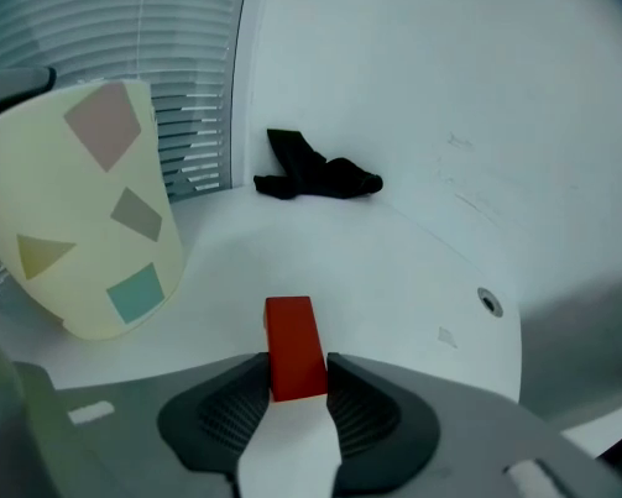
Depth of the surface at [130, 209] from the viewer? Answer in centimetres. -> 9.7 cm
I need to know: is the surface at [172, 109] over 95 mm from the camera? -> yes
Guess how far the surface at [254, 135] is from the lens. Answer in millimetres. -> 337 mm
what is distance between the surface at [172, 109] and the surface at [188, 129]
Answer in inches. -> 1.9 in
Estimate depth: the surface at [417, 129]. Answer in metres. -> 0.345 m
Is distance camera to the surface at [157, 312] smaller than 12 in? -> yes
